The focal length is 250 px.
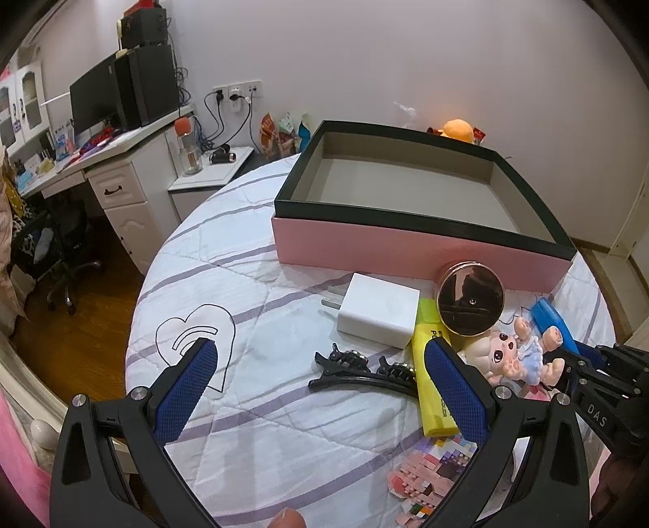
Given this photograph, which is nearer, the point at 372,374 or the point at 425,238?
the point at 372,374

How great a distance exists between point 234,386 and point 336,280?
109 millimetres

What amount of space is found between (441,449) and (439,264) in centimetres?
13.6

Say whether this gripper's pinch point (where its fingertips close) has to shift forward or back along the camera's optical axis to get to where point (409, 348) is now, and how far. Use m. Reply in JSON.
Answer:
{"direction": "forward", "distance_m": 0.024}

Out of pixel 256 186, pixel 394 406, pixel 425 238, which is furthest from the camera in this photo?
pixel 256 186

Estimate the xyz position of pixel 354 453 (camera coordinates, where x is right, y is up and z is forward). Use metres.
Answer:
(0.020, -0.103, 0.109)

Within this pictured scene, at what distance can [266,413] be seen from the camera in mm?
126

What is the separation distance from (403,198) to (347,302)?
0.570 ft

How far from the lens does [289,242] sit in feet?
0.633

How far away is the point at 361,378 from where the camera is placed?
0.133m

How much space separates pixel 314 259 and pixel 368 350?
84mm

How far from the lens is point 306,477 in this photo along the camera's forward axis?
0.326 feet

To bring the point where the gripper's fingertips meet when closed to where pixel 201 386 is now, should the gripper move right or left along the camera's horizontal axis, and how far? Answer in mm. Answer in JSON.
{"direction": "left", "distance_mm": 49}

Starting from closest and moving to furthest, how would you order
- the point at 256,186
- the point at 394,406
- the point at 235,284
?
the point at 394,406
the point at 235,284
the point at 256,186

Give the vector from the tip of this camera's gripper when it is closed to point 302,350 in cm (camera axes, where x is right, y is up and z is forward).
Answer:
(-1.0, -1.9, 2.4)

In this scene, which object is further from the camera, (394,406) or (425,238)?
(425,238)

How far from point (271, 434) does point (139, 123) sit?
115.5 centimetres

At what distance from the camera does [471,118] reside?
896 millimetres

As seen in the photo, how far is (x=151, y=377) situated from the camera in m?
0.134

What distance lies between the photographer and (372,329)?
0.153m

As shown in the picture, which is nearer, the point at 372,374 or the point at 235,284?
the point at 372,374

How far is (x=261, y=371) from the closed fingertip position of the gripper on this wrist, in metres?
0.048

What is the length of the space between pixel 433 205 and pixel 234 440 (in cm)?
29.4

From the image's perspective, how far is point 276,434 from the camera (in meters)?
0.117

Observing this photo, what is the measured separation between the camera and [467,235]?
15.9 centimetres

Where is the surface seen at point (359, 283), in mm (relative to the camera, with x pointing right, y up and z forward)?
(28, -11, 169)

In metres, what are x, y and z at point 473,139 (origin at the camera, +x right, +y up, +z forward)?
(0.693, 0.572, 0.849)
